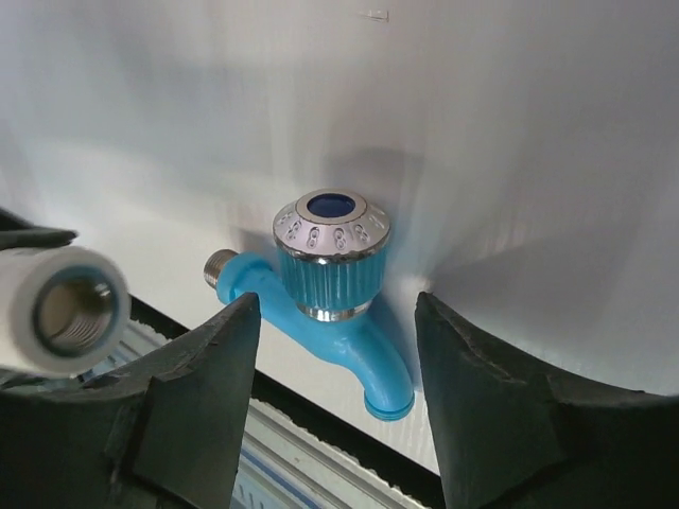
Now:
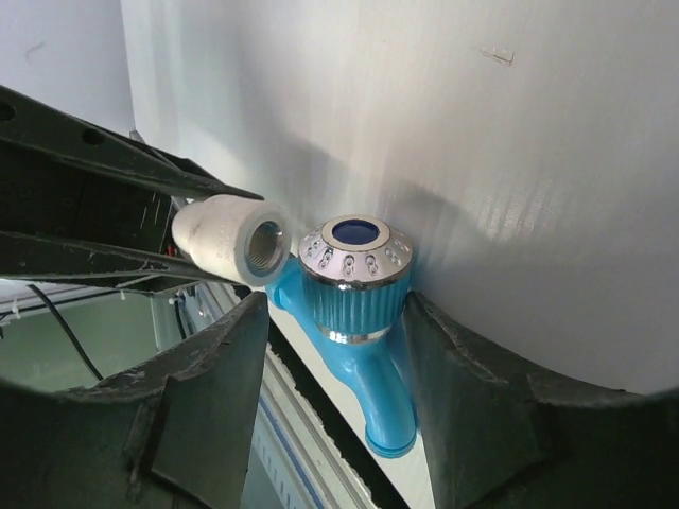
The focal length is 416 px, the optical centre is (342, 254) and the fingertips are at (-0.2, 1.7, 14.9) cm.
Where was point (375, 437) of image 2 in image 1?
[376, 402]
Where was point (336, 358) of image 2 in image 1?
[326, 339]
